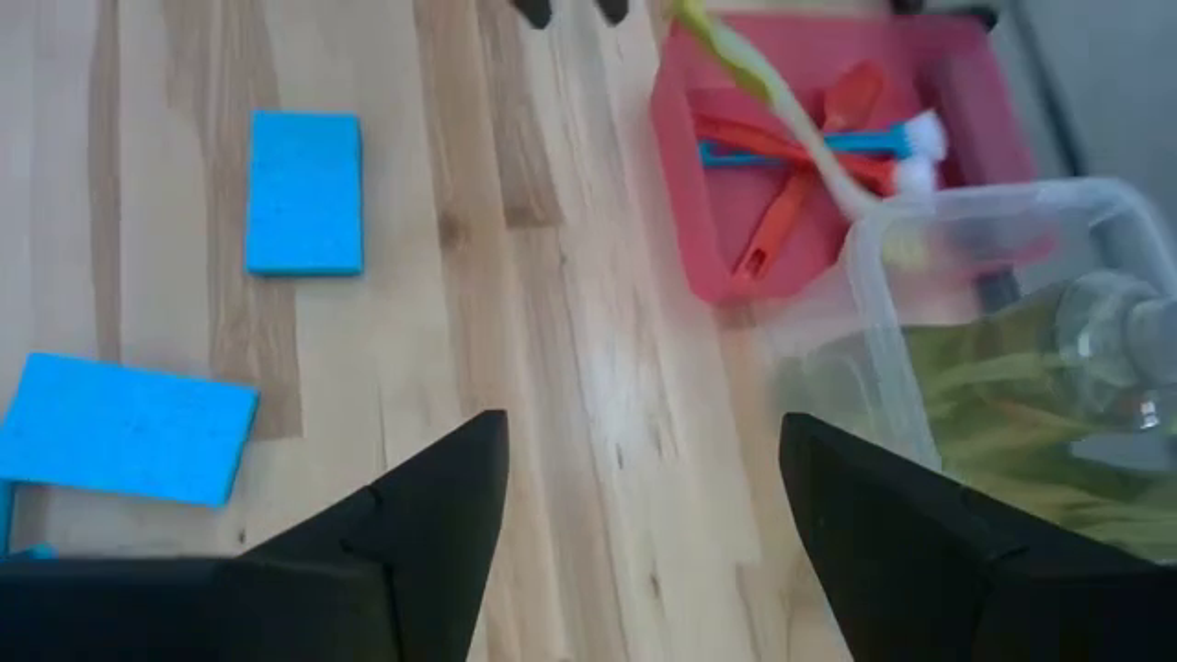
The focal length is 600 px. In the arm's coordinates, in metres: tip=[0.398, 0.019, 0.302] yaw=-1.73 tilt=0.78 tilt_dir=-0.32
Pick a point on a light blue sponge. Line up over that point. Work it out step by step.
Light blue sponge: pixel (113, 429)
Going straight down, the gripper lands at: (537, 544)
Offset right in the image ≈ -0.221 m
Offset up in the image ≈ 0.049 m
Image right, in the arm's axes = (cos(yaw), sin(yaw)) = (cos(-1.73), sin(-1.73)) = (-0.159, -0.987)
Image up, in the arm's axes = (-sin(yaw), cos(yaw)) = (0.987, -0.159)
Move = offset right × image right + offset up × image up = -0.221 × (-0.159, -0.987) + 0.049 × (0.987, -0.159) = (0.084, 0.210) m
Target = tip + move = (0.398, 0.019) + (0.084, 0.210) = (0.482, 0.229) m
Length of the move = √(0.084² + 0.210²) = 0.226 m
Lined up before moving (within 0.02 m)? 0.226 ≥ 0.02, so no
